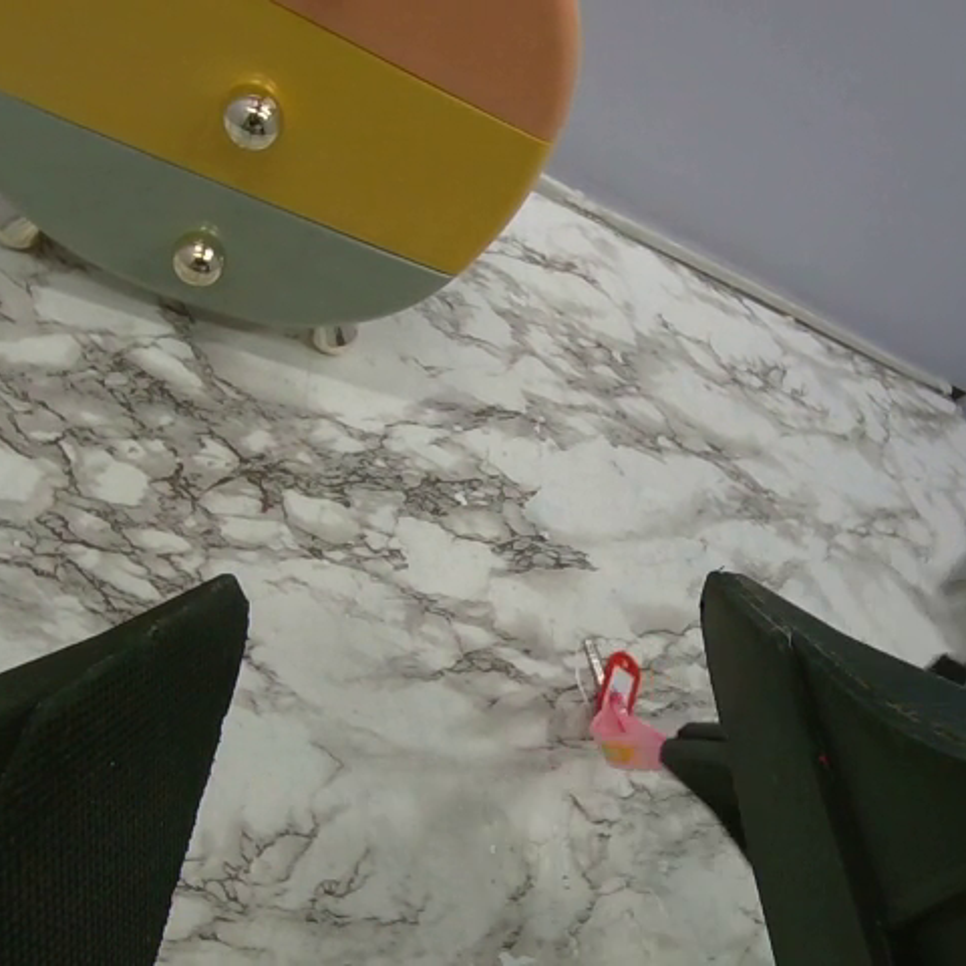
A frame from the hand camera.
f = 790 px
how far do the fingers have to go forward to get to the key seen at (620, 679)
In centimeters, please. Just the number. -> 11.9
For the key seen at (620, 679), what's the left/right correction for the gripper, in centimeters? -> right by 6.8
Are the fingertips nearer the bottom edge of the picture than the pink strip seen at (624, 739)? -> no
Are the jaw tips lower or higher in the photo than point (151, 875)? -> higher
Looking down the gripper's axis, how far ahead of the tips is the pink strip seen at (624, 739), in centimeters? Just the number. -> 7.8
